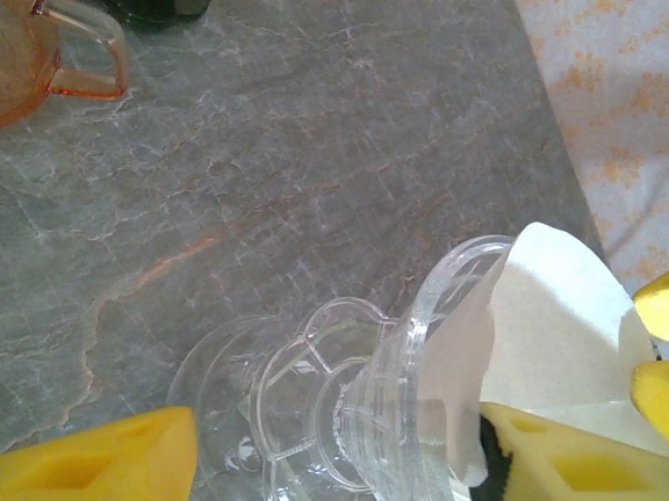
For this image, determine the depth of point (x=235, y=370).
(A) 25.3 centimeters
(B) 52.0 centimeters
(A)
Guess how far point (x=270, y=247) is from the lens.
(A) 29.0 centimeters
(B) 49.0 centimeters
(A)
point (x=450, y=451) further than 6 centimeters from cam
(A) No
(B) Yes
(B)
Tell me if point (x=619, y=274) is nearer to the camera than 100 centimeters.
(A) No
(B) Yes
(B)
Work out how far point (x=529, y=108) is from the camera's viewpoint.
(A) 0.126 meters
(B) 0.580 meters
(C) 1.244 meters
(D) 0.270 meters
(B)
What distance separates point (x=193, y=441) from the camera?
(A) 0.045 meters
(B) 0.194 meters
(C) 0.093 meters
(C)
